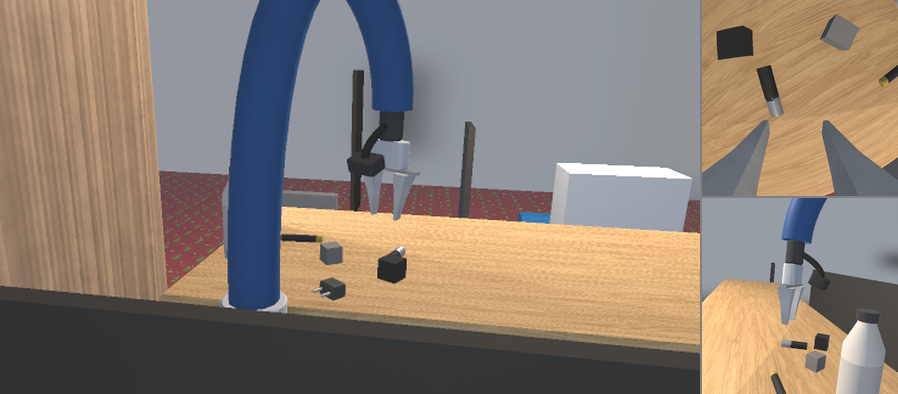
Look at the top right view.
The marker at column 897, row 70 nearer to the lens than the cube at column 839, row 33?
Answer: No.
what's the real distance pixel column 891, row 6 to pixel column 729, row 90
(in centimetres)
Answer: 28.3 centimeters.
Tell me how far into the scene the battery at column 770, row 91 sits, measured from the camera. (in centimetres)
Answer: 15.0 centimeters.
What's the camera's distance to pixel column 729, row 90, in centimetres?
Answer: 16.4 centimeters.
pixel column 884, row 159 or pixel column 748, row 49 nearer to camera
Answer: Pixel column 748, row 49.
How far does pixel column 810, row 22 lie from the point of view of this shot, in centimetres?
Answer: 14.1 centimeters.
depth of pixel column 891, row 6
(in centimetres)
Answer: 13.0 centimeters.
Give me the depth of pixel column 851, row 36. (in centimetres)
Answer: 12.1 centimeters.
